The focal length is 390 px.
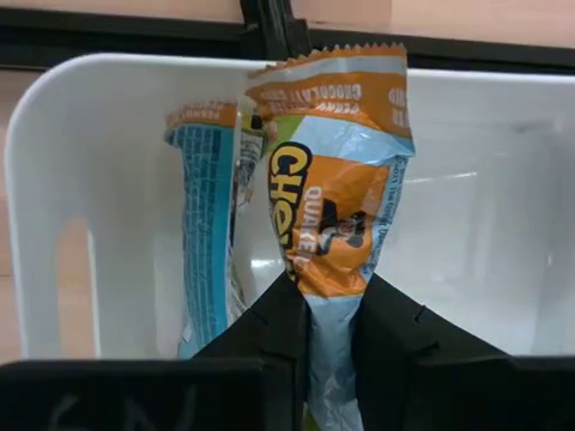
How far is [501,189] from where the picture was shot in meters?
0.170

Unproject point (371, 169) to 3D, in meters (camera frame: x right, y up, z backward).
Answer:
(0.017, 0.009, -0.078)

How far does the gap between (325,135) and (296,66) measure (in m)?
0.016

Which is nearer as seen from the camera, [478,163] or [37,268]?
[37,268]

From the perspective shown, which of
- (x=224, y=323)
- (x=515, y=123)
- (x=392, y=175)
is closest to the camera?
(x=392, y=175)

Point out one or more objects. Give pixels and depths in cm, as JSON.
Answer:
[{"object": "orange bar", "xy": [333, 180], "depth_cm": 7.8}, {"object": "blue bar", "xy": [203, 228], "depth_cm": 12.8}]

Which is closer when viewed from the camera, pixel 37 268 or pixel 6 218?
pixel 37 268

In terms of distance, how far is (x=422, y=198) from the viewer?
6.75 inches

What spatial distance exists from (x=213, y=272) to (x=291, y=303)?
2.32 inches

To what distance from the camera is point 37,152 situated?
0.296ft

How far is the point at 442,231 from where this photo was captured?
173 millimetres

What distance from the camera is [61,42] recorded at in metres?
0.150

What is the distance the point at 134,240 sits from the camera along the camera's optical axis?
16.2cm

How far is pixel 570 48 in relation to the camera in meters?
0.153

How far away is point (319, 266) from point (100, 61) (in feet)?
0.215

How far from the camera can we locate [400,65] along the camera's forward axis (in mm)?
78

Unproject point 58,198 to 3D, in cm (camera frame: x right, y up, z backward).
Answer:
(-6.0, 0.5, -10.2)

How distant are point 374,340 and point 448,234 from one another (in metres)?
0.113
